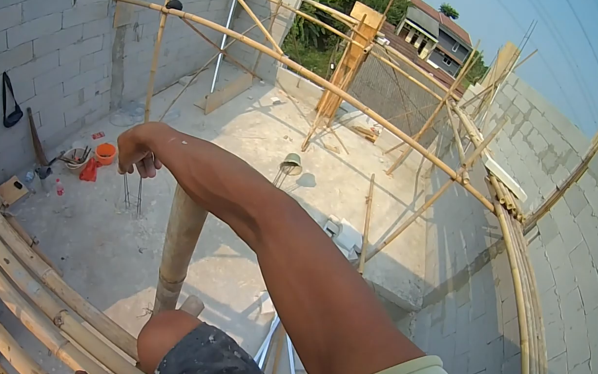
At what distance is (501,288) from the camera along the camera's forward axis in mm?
2230

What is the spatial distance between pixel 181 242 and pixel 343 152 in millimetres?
4574

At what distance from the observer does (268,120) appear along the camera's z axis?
463.1 cm

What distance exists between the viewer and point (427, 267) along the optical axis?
3725 mm

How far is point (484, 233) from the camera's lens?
9.429ft

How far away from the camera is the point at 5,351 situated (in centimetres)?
37.5

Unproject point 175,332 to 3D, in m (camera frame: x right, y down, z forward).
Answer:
(-0.142, 0.176, 0.309)

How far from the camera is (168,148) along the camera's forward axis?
14.89 inches

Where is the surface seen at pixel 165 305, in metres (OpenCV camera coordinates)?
(-0.315, 0.288, 0.636)

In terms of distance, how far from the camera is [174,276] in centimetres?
53.7

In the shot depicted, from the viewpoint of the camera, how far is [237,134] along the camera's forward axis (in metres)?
4.019

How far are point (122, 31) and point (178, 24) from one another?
3.322 feet

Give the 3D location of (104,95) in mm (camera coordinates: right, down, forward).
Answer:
(-2244, -1134, 2904)

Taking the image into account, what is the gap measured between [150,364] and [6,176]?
10.065 feet

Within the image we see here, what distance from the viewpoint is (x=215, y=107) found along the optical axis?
4.139 m
